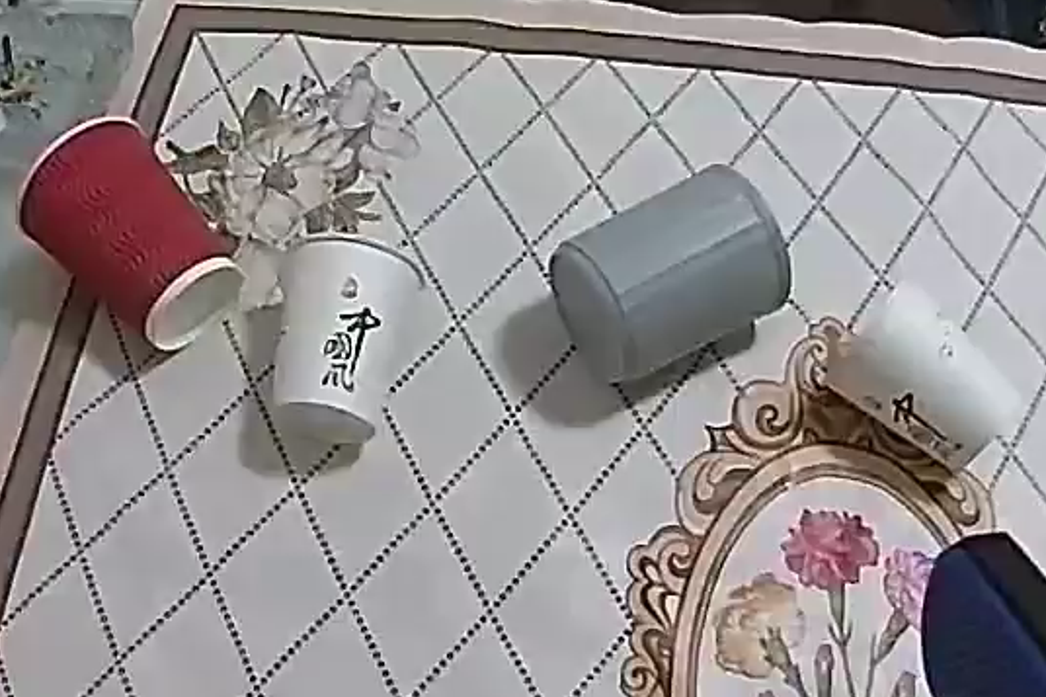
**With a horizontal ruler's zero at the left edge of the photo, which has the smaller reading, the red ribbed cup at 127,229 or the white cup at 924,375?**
the red ribbed cup

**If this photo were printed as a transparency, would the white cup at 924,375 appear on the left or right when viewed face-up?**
right

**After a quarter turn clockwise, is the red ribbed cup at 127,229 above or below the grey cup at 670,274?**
above

